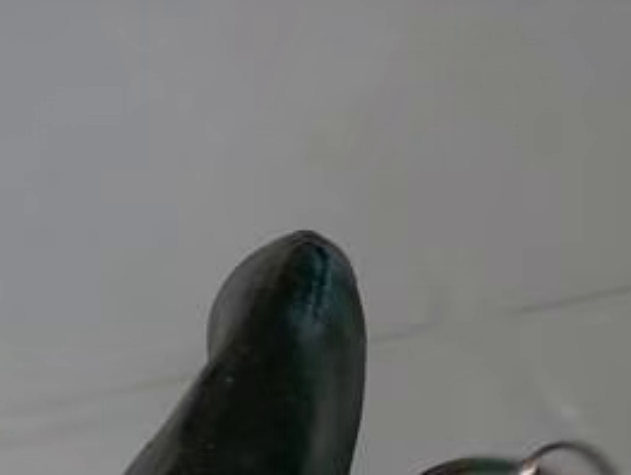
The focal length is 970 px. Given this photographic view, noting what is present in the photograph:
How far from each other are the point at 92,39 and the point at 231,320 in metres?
0.149

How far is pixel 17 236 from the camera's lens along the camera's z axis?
17.2 centimetres

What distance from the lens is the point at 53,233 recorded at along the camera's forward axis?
174mm

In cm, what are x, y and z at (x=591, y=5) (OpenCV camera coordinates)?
(8.4, -7.0, 29.1)

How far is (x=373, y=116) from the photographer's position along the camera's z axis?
0.222 m

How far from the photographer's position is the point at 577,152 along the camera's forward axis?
22.9cm

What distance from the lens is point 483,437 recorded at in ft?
0.513

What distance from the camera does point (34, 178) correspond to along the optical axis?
18.3cm

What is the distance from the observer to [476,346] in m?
0.173

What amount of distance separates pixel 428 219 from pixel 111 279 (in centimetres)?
6.6

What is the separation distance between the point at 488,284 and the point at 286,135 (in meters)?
0.055

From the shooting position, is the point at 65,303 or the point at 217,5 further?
the point at 217,5

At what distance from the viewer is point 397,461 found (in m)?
0.149

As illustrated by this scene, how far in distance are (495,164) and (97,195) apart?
8.8 cm

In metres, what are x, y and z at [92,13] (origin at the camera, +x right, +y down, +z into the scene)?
(-0.051, -0.051, 0.229)

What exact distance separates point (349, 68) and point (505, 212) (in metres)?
0.056

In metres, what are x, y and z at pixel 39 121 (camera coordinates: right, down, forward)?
(-0.054, -0.023, 0.196)

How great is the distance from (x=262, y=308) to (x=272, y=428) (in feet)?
0.063

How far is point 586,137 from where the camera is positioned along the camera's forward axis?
0.235 m
